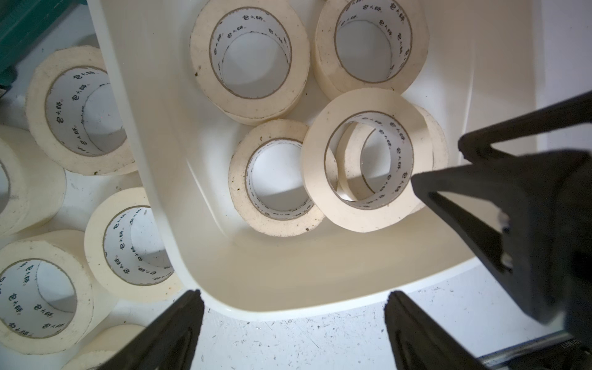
If the end effector travels 200 mm straight along where it's pointed, does it stop short of the white storage box at <262, 276>? Yes or no?
Answer: no
In the robot's wrist image, does the tool tip move up or down to aim at the art tape roll at <71, 108>?
Answer: up
How far is the art tape roll at <71, 108> from me, looking through this camera?
Answer: 218 mm
